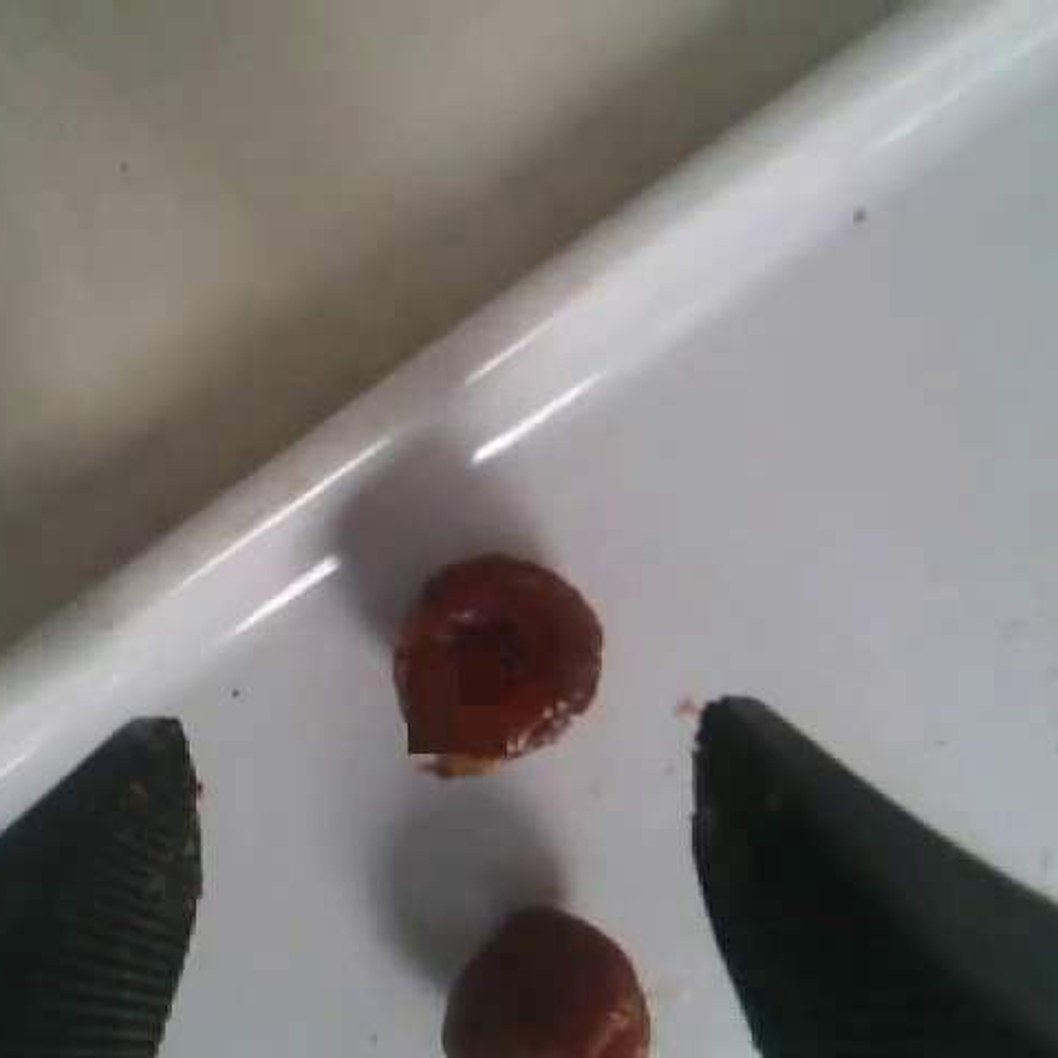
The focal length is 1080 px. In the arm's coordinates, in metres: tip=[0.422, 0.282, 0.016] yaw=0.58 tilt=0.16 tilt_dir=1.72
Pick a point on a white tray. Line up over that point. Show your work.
White tray: pixel (810, 419)
Going straight down, the gripper lands at: (430, 743)
Gap right in the picture ≈ 0.053 m
Gap up in the picture ≈ 0.037 m
Picture right, in the arm's axes = (cos(yaw), sin(yaw)) = (cos(0.58), sin(0.58)) = (0.836, 0.548)
Picture up, in the arm's axes = (-sin(yaw), cos(yaw)) = (-0.548, 0.836)
Move = gap right × picture right + gap up × picture up = 0.053 × (0.836, 0.548) + 0.037 × (-0.548, 0.836) = (0.024, 0.060) m
Goal = tip + move = (0.422, 0.282) + (0.024, 0.060) = (0.446, 0.342) m
Length of the move = √(0.024² + 0.060²) = 0.065 m
Lined up to begin with (within 0.02 m)? 0.065 ≥ 0.02, so no
